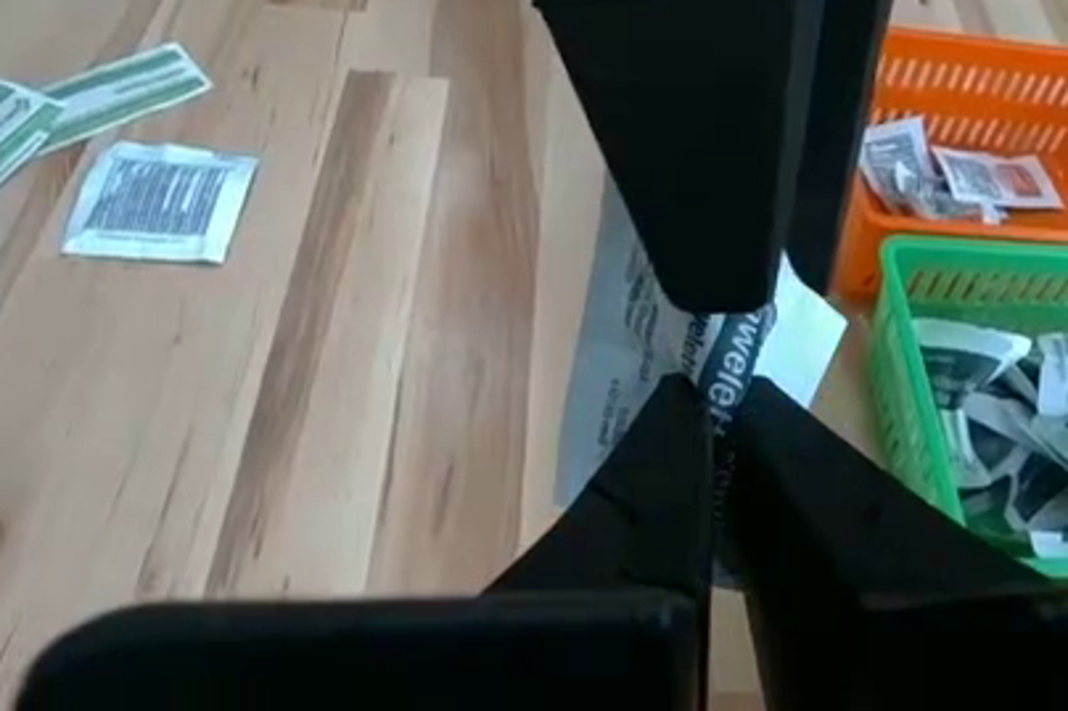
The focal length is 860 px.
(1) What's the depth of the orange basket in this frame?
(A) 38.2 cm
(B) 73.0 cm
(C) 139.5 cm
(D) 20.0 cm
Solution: A
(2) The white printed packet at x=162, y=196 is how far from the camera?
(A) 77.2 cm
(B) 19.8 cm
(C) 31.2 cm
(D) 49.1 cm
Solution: C
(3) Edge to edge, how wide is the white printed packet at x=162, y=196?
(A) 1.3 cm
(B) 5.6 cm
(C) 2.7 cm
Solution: B
